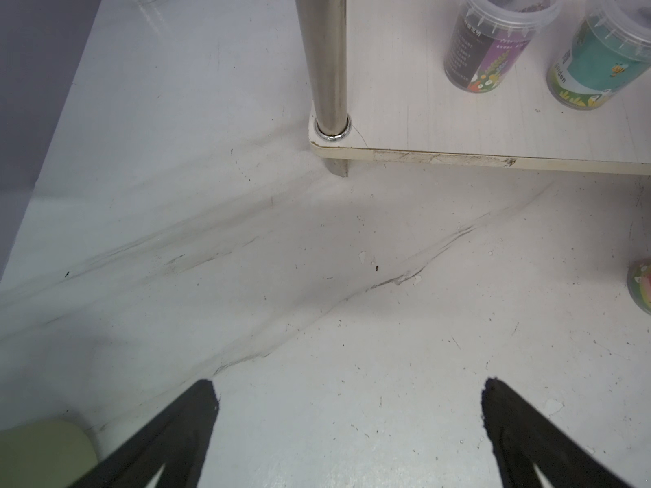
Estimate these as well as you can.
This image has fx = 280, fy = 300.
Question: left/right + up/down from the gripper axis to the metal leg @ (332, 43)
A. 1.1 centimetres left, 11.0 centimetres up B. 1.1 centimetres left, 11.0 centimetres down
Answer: A

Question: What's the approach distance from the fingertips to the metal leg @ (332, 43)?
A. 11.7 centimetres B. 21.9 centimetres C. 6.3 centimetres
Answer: A

